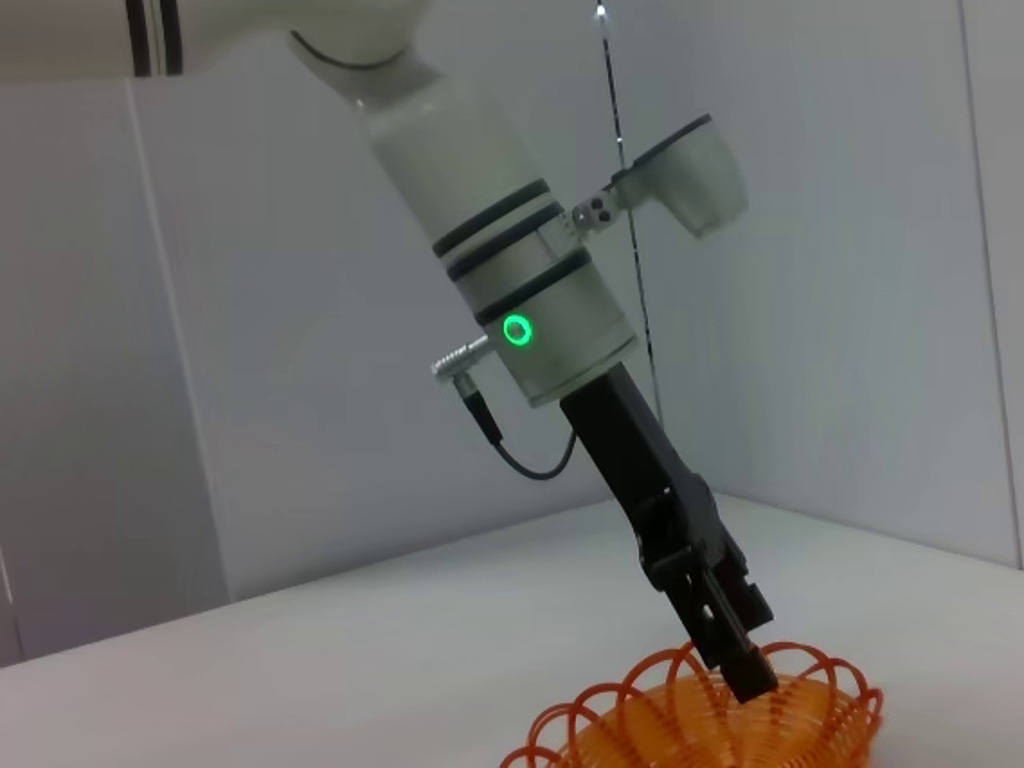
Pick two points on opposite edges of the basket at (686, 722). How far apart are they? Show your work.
Actual size ≈ 15.0 cm
Opposite edges: (565, 705), (880, 705)
Size in pixels = 880 − 565 = 315 px
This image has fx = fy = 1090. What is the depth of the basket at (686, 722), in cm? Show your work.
Depth = focal length × actual size ÷ size in pixels = 1090 × 15.0 ÷ 315 = 51.9 cm
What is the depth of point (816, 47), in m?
0.743
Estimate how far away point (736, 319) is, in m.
0.894
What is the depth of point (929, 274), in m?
0.687
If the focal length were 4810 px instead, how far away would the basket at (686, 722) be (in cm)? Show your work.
Depth = focal length × actual size ÷ size in pixels = 4810 × 15.0 ÷ 315 = 229.0 cm
